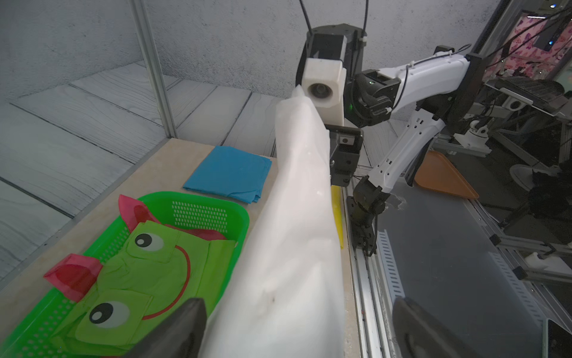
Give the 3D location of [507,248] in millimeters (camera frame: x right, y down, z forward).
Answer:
(681, 172, 634)

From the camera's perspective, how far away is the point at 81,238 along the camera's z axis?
0.462m

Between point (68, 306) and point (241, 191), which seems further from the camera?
point (241, 191)

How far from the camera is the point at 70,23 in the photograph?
46.3cm

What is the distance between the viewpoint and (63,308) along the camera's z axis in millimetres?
304

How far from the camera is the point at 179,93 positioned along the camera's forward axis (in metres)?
0.741

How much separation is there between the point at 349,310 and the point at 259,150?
2.056 ft

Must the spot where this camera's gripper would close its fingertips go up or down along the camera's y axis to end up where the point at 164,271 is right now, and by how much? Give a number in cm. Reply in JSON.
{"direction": "down", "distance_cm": 9.9}

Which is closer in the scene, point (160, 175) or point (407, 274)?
point (407, 274)

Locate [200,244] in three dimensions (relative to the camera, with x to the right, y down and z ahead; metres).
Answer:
(-0.211, 0.117, 0.456)

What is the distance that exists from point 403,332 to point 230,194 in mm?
571

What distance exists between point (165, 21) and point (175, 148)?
1.218 ft

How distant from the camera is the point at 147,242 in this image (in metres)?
0.406

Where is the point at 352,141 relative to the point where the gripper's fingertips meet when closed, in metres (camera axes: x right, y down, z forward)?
(0.069, -0.103, 0.137)

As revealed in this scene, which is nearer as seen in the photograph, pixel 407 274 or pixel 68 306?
pixel 68 306

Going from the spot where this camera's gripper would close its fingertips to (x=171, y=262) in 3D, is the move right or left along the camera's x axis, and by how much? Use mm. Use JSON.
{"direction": "left", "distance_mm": 248}

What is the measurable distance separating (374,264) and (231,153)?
58.1cm

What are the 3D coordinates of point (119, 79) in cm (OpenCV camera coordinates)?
(-51.6, -30.5, 59.2)

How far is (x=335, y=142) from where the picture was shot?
206 millimetres

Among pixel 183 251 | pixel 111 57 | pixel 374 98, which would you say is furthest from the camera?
pixel 111 57

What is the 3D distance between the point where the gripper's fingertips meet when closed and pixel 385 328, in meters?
0.447

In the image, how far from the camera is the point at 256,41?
649 mm

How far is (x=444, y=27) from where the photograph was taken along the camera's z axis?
0.589 meters

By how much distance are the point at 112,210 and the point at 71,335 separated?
30.9cm

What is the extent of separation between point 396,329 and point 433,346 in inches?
0.99

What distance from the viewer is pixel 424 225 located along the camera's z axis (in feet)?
2.150

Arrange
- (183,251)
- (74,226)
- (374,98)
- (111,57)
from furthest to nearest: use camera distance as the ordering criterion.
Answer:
1. (111,57)
2. (74,226)
3. (183,251)
4. (374,98)
